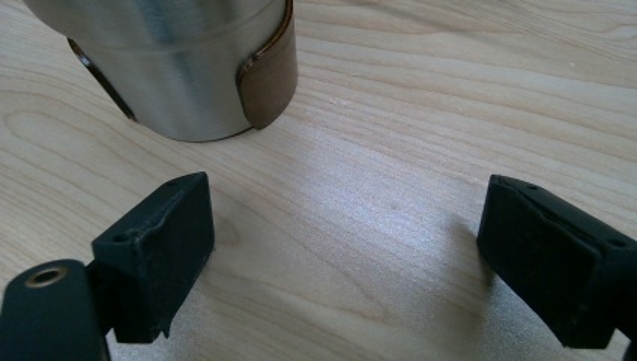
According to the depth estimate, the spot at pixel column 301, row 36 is 0.142 meters from the camera.
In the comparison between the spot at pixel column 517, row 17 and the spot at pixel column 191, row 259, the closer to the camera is the spot at pixel column 191, row 259.
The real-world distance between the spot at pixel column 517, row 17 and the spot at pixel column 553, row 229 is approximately 0.125 meters.
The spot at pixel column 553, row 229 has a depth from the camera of 0.065 meters.
